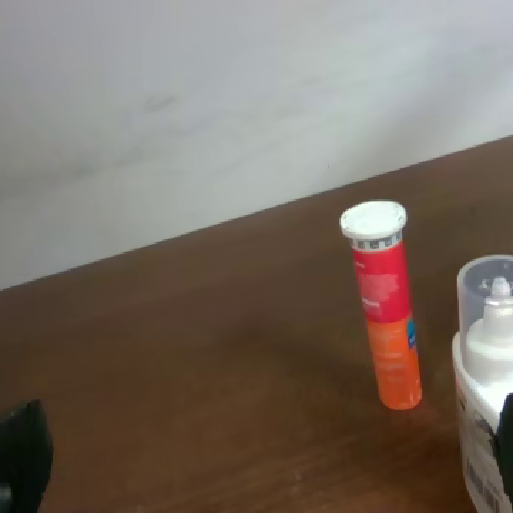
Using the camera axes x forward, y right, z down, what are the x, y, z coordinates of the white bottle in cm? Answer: (18.1, 8.7, 4.4)
